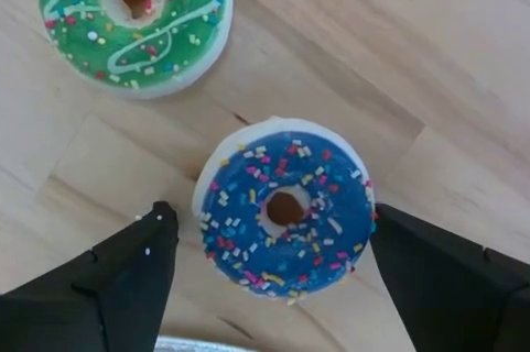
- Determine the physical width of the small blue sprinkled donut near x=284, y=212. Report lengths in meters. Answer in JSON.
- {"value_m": 0.046}
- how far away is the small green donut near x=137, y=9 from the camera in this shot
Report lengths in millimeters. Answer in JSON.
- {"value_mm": 87}
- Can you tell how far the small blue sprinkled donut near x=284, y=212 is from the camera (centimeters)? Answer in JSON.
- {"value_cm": 9.3}
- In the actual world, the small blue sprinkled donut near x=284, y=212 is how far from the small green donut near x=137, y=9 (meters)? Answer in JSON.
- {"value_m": 0.063}
